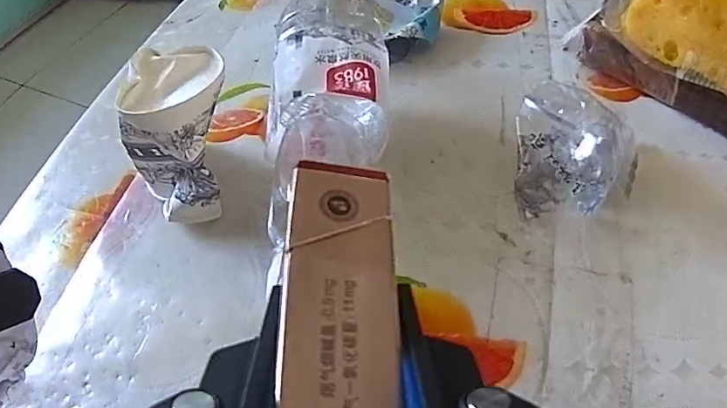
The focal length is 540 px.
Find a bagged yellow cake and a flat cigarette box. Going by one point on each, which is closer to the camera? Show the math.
Bagged yellow cake: pixel (722, 47), depth ≈ 21.5 cm
Flat cigarette box: pixel (342, 361), depth ≈ 9.4 cm
Compare the depths: 9.4 < 21.5
Closer: flat cigarette box
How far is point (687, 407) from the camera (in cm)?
15.5
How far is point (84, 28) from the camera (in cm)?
150.1
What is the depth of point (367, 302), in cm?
10.3
